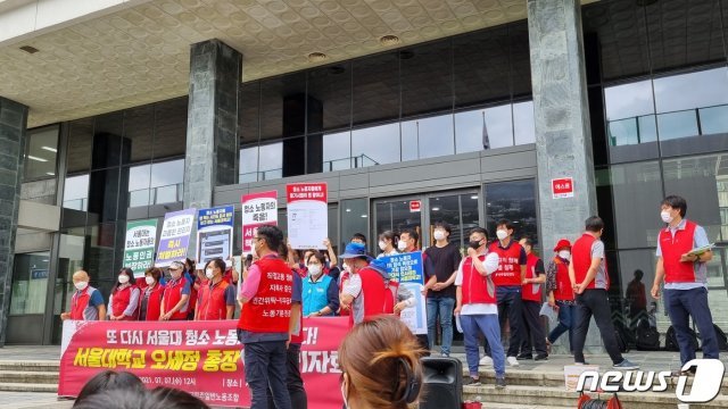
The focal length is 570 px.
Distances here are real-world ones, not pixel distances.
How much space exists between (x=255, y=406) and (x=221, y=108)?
32.2ft

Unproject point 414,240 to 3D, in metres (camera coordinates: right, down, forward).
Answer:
(0.74, 0.52, 8.37)

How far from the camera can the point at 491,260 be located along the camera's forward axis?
670cm

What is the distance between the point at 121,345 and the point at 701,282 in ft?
23.8

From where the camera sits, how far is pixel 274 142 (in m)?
15.0

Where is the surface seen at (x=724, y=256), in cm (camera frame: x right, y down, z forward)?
(634, 91, 1011)

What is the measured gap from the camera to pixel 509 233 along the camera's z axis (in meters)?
8.36

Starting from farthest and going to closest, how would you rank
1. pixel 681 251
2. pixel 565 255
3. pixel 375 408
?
pixel 565 255, pixel 681 251, pixel 375 408

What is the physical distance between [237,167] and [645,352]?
965 cm

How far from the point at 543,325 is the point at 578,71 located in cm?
454

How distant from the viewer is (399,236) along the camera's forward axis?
8.80 m

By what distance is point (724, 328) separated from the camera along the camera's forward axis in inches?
386

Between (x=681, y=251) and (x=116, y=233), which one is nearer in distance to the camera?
(x=681, y=251)

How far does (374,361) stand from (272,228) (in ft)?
12.6

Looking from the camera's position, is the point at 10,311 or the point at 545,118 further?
the point at 10,311

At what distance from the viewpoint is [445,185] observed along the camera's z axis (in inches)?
453

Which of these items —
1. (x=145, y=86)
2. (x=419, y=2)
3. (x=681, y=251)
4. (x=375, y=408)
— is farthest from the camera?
(x=145, y=86)

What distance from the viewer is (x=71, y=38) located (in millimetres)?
13656

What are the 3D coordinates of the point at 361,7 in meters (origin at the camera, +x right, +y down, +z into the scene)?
(-0.06, -4.21, 12.24)

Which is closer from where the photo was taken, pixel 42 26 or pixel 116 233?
pixel 42 26

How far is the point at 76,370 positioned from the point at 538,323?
6.66 meters

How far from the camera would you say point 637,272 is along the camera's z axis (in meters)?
10.7

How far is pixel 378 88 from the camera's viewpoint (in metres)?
14.2
